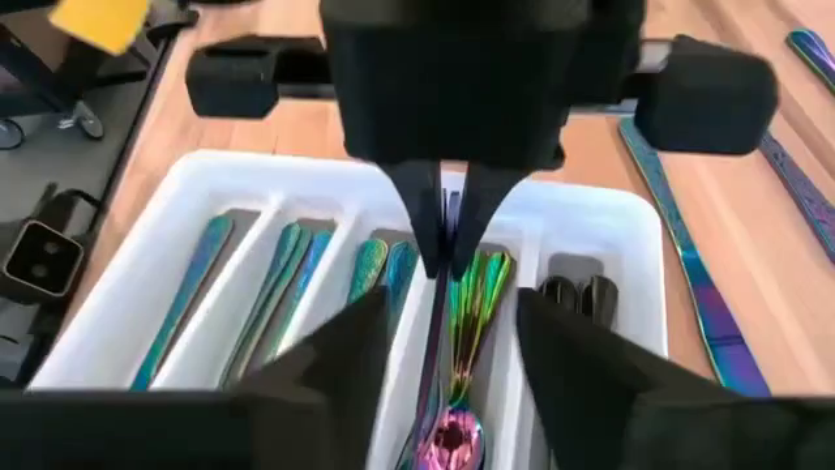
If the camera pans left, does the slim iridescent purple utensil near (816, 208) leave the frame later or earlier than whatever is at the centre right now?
earlier
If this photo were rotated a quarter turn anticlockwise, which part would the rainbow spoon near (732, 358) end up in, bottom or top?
top
